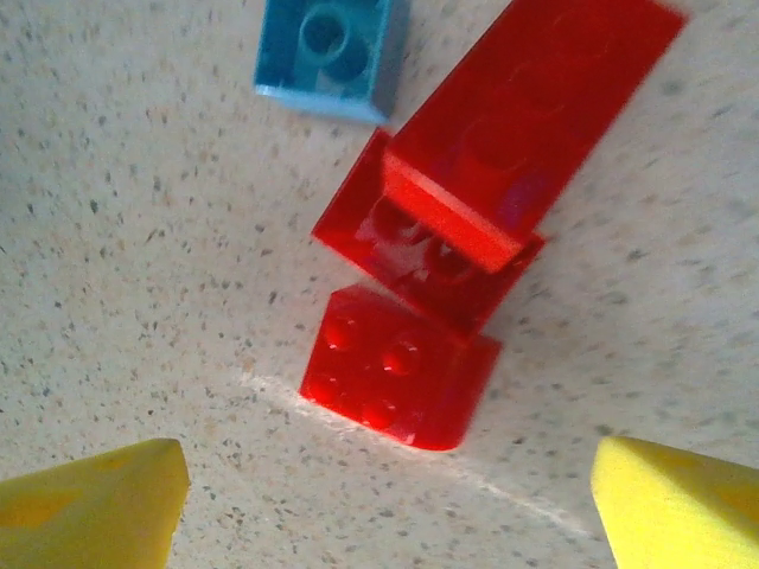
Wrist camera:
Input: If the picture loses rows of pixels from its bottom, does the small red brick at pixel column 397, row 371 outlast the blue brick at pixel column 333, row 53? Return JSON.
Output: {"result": "no"}
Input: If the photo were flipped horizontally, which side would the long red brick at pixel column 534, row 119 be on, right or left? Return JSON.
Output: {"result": "left"}
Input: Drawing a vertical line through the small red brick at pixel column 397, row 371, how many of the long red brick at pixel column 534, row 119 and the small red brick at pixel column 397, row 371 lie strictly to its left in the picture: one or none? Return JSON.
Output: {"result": "none"}
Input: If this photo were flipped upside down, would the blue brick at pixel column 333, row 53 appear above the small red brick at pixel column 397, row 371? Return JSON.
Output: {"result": "no"}
